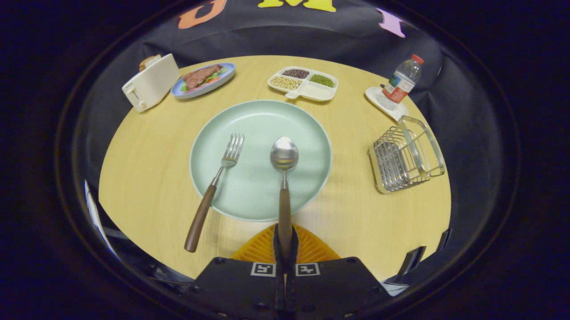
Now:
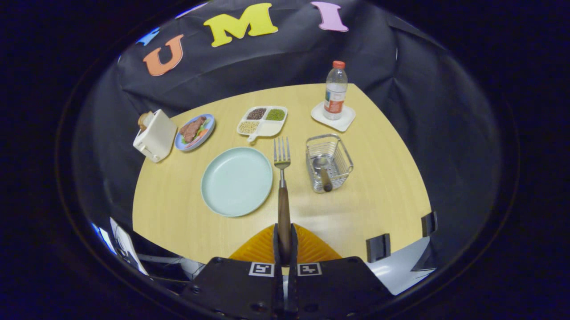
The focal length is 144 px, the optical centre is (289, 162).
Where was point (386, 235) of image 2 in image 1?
[422, 249]
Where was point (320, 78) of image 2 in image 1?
[366, 67]
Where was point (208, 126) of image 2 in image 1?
[224, 75]
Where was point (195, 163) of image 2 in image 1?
[192, 114]
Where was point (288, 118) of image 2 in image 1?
[339, 89]
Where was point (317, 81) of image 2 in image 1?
[363, 68]
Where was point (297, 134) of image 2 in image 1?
[351, 109]
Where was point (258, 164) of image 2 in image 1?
[300, 129]
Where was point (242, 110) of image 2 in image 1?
[276, 66]
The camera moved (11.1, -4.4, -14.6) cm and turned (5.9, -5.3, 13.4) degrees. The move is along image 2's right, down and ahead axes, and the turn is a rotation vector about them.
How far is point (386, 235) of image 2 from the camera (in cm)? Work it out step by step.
Same point in image 1: (422, 249)
Lens distortion: too large to triangulate
Estimated depth ~ 21.5 cm
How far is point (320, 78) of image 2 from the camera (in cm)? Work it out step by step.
Same point in image 1: (366, 67)
Lens distortion: too large to triangulate
Estimated depth ~ 66.5 cm
